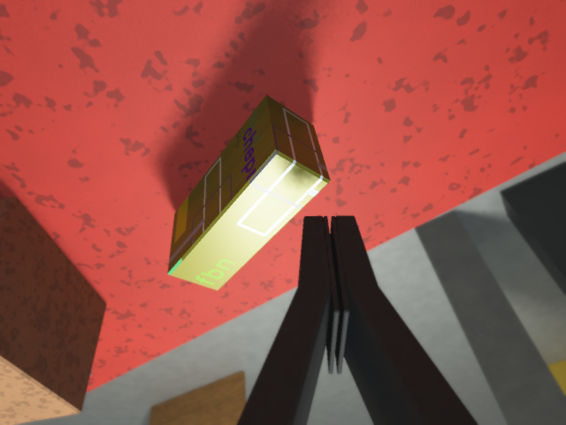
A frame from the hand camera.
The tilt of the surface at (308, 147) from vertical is 0°.
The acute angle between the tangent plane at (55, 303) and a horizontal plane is 90°.
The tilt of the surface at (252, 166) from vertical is 0°.
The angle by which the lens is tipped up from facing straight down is 45°.
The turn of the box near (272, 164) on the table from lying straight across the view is 52°.
